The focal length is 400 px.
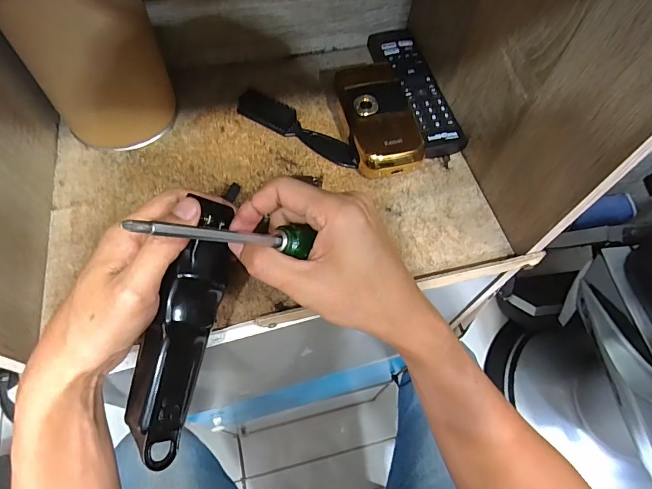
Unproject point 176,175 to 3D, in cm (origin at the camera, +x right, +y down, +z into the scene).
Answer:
(-13.9, -6.4, 36.9)

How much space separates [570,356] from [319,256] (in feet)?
3.507

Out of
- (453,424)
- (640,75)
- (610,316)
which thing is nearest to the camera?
(640,75)

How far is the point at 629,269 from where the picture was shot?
0.743 metres

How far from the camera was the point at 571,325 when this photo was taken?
1.042 meters

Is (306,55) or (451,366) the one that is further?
(306,55)

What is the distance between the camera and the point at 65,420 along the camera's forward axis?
24.5 cm

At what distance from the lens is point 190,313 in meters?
0.275

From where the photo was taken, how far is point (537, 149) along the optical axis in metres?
0.291

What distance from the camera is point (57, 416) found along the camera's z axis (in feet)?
0.787

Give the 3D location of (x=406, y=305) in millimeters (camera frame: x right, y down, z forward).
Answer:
(52, 39, 256)

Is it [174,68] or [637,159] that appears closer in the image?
[637,159]

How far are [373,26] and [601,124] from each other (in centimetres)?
29.4

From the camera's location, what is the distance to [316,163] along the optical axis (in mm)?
382

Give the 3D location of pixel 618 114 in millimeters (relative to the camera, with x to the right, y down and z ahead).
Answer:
(163, -72, 222)

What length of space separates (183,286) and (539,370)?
3.745 feet

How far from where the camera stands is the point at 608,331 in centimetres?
76.1

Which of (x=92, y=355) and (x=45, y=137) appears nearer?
(x=92, y=355)

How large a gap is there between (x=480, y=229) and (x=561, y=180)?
8.5 cm

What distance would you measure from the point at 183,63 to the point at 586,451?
1.237 metres

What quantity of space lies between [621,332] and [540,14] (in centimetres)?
71.7

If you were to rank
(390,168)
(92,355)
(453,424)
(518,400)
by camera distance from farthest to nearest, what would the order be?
(518,400)
(390,168)
(453,424)
(92,355)

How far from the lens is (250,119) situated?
0.404 meters
